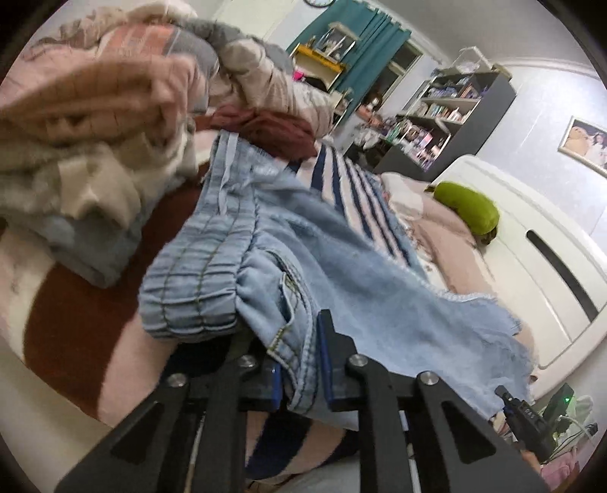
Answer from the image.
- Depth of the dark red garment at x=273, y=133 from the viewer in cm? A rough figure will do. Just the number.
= 48
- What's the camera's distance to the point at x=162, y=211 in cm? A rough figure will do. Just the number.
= 18
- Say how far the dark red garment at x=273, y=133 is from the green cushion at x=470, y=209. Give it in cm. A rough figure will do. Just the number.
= 90
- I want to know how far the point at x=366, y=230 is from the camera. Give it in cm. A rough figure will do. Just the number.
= 51
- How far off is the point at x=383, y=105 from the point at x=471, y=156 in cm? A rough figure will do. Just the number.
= 181
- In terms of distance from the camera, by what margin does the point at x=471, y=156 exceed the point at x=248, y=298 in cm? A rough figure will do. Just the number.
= 110
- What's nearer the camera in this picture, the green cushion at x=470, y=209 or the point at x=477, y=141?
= green cushion at x=470, y=209
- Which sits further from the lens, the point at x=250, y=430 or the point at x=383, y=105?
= point at x=383, y=105
